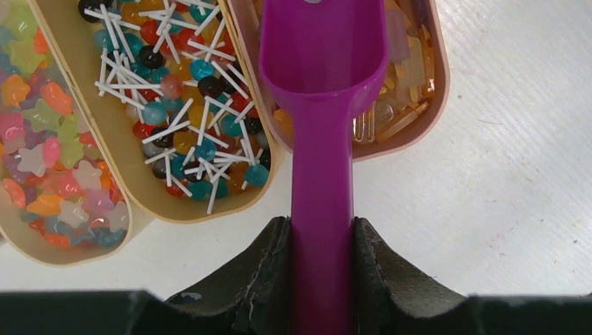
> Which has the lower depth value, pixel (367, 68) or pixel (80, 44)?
pixel (367, 68)
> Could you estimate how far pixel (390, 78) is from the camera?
roughly 21.7 cm
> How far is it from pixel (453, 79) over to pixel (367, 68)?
roughly 8.7 cm
